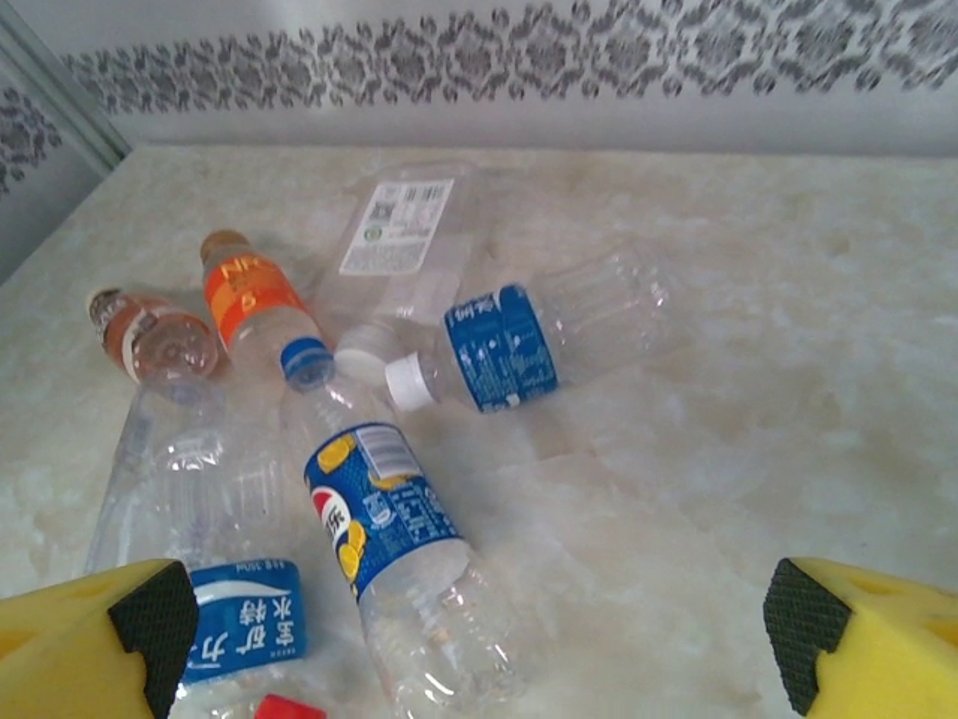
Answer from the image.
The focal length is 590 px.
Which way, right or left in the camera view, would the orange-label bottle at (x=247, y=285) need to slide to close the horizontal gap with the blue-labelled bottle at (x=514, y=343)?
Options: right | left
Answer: right
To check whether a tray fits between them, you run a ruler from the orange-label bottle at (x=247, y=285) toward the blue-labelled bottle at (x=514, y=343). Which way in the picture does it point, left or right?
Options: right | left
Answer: right
